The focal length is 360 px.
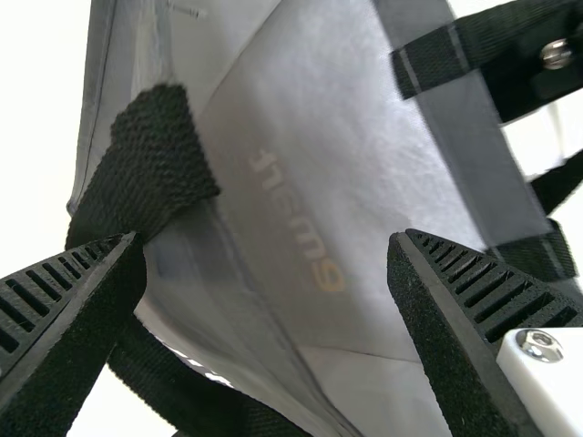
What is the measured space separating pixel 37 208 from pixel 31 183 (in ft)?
0.10

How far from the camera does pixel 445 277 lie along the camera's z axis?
0.291ft

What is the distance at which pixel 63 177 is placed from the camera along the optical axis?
419mm

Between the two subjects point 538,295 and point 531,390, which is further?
point 538,295

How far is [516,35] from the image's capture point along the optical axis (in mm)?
168

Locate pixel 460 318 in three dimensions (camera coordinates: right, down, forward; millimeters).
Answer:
(35, 21, 75)

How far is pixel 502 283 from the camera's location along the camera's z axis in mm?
84

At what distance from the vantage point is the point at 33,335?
6.9 cm

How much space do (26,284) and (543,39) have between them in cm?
22.1

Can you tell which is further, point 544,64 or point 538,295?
point 544,64

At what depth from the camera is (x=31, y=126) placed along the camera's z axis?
0.41 metres

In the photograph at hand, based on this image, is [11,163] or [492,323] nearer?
[492,323]

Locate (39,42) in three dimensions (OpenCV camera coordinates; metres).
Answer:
(-0.316, -0.220, 0.443)

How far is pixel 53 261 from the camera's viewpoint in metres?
0.09

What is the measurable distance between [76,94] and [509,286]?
0.52 metres

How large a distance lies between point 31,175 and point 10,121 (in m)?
0.07

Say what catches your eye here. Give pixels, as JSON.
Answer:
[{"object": "dark handle", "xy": [149, 163]}]

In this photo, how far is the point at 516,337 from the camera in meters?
0.06
